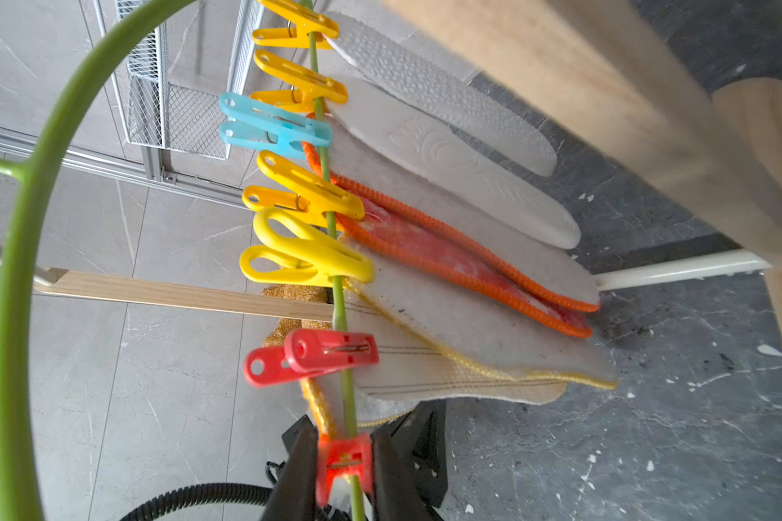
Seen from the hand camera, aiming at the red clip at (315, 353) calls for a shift up.
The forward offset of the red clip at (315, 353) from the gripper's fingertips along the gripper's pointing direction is 1.0 inches.
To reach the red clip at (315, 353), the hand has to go left.
